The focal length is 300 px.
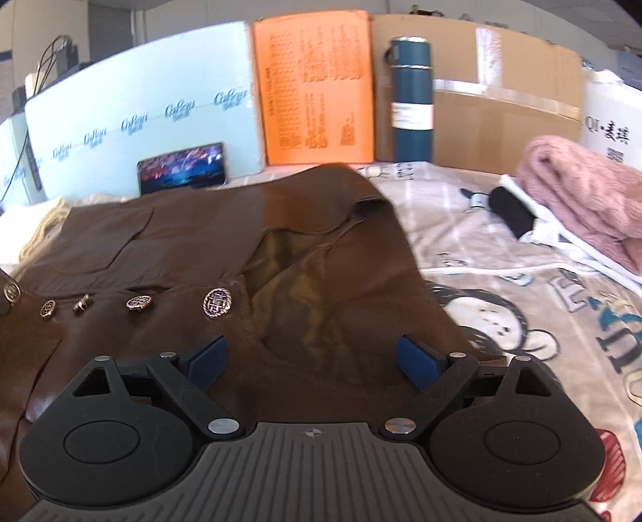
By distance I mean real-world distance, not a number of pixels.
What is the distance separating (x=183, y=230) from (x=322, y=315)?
0.184 metres

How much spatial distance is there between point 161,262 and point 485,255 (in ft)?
0.922

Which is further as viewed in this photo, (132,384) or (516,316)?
(516,316)

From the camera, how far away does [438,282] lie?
20.4cm

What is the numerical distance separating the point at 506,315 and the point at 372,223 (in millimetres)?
132

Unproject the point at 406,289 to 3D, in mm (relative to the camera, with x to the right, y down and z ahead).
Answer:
(63, 15, 194)

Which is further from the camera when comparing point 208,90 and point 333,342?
point 208,90

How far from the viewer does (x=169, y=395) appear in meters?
0.067

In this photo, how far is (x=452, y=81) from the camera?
1.276ft

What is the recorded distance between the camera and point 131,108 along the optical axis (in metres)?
0.386

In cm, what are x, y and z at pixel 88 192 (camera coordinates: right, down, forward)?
(-42.4, -14.3, 44.1)

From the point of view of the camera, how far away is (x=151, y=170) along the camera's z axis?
17.29 inches

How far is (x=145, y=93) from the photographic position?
379 millimetres

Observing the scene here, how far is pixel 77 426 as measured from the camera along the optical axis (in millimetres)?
44

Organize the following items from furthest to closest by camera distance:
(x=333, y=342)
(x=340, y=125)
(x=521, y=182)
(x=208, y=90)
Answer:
(x=340, y=125)
(x=208, y=90)
(x=521, y=182)
(x=333, y=342)

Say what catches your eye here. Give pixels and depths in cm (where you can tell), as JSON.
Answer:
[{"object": "cartoon-print sheet", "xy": [542, 305], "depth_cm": 16.9}, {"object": "teal flask", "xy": [413, 92], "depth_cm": 36.0}, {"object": "folded pink garment", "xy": [586, 196]}, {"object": "tablet", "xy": [183, 166], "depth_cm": 44.5}]

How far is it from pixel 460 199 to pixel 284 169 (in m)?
0.309

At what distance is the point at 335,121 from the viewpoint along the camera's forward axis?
1.546 ft
